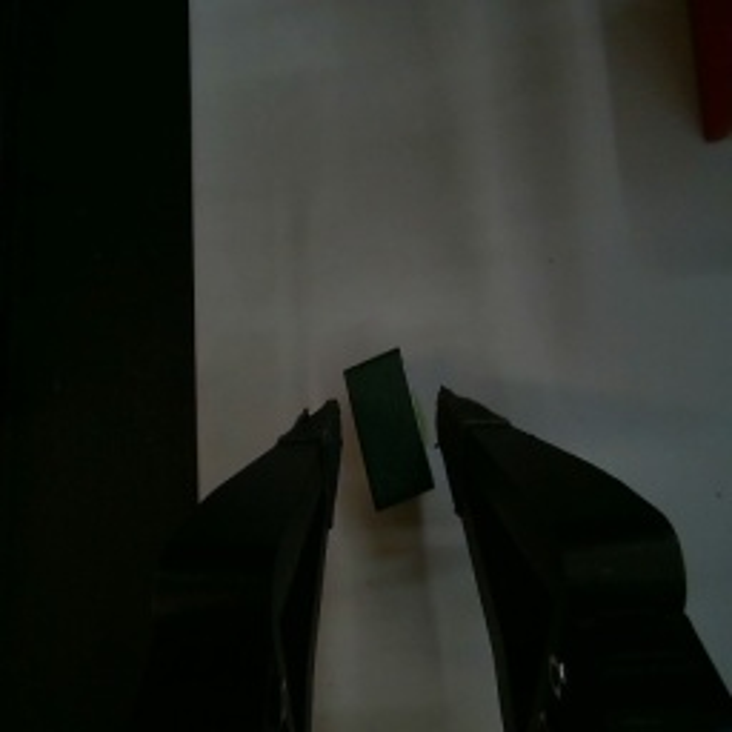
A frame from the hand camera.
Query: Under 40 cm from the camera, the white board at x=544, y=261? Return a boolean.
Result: true
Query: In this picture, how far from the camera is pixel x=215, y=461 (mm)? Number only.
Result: 187
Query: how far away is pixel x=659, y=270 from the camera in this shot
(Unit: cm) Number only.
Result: 17.9
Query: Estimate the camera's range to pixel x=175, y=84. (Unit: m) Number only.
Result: 0.207
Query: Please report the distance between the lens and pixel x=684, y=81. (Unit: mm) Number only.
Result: 187
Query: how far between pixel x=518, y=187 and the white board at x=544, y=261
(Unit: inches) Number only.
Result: 1.0
